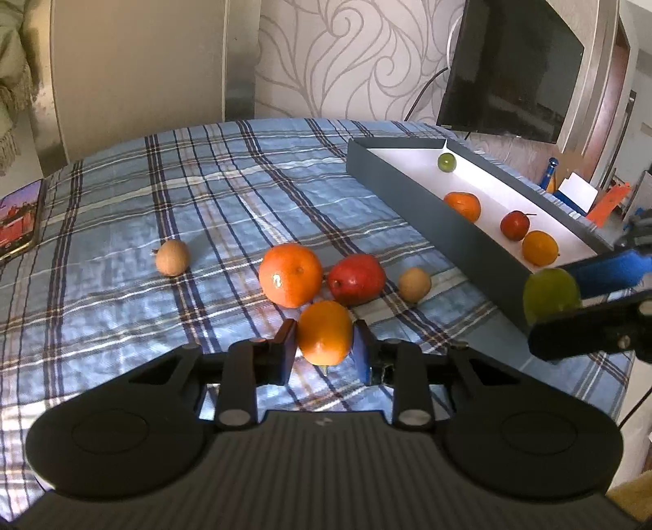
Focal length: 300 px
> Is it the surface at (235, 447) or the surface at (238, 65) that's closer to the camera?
The surface at (235, 447).
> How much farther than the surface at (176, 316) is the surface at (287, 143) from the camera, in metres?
About 0.214 meters.
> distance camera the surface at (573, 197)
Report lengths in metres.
About 1.043 meters.
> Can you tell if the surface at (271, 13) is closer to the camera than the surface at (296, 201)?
No.
